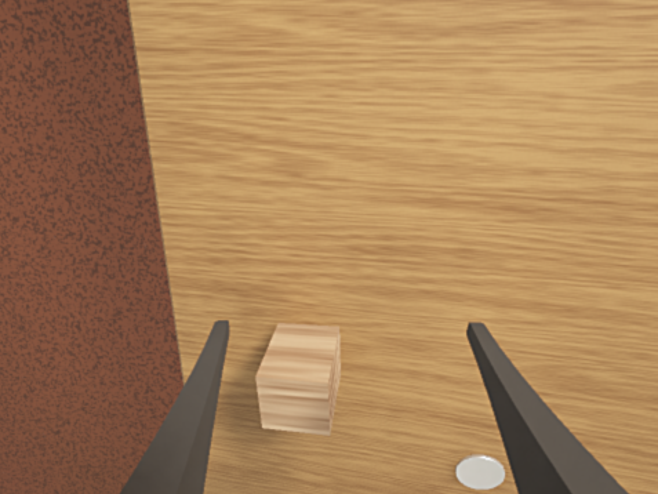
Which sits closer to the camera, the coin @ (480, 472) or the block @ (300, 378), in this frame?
block
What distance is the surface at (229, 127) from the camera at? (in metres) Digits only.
0.170
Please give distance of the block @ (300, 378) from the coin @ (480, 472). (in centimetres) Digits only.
11.7
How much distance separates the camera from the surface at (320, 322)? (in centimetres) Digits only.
20.1
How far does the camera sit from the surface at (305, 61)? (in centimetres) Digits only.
15.7
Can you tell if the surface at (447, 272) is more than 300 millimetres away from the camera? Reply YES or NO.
NO
